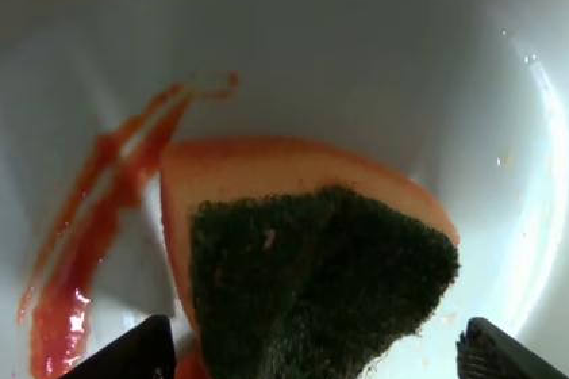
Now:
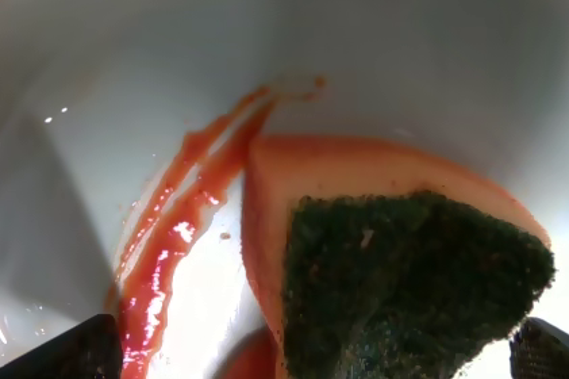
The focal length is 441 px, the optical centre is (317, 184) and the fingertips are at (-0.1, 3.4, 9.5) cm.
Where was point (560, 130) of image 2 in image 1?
[477, 124]
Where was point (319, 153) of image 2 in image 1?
[228, 155]
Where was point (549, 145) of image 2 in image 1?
[468, 139]
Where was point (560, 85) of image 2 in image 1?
[474, 81]
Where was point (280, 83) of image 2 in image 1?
[192, 80]
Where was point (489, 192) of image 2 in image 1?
[402, 188]
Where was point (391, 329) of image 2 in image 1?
[305, 323]
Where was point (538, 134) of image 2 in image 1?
[457, 129]
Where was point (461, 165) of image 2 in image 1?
[377, 161]
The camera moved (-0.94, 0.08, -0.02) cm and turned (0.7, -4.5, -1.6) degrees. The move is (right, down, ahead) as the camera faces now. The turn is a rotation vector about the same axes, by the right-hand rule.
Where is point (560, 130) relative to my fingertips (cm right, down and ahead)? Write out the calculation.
In image 1: (477, 124)
Lens distortion: small
Without the rotation = (477, 124) rotated by (-0.7, 4.5, 1.6) degrees = (519, 133)
Disparity in x = 519 - 560 = -41 px
Pixels from centre = 519 - 317 = 202 px
Depth = (focal length · move right - pixels from centre · move ahead) / disparity = (441 · (-0.94) - 202 · (-0.02)) / (-41) = (-414.54 - (-4.04)) / (-41) = -410.5 / (-41) = 10.0 cm
Right of the camera = (x - centre x) · depth / focal length = (560 - 317) · 10.0 / 441 = 5.5 cm
Down from the camera = (y - centre y) · depth / focal length = (130 - 184) · 10.0 / 441 = -1.2 cm
From the fingertips = (right, down, depth) - fingertips = (5.5, -1.2, 10.0) - (-0.1, 3.4, 9.5) = (5.6, -4.6, 0.5) cm
Would the fingertips close on that exact spot? no
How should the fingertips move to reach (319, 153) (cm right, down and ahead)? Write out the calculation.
In image 1: (228, 155)
Lens distortion: small
Without the rotation = (228, 155) rotated by (-0.7, 4.5, 1.6) degrees = (264, 159)
Disparity in x = 264 - 319 = -55 px
Pixels from centre = 264 - 317 = -53 px
Depth = (focal length · move right - pixels from centre · move ahead) / disparity = (441 · (-0.94) - (-53) · (-0.02)) / (-55) = (-414.54 - 1.06) / (-55) = -415.6 / (-55) = 7.6 cm
Right of the camera = (x - centre x) · depth / focal length = (319 - 317) · 7.6 / 441 = 0.0 cm
Down from the camera = (y - centre y) · depth / focal length = (153 - 184) · 7.6 / 441 = -0.5 cm
From the fingertips = (right, down, depth) - fingertips = (0.0, -0.5, 7.6) - (-0.1, 3.4, 9.5) = (0.1, -3.9, -1.9) cm
Would the fingertips close on that exact spot? no
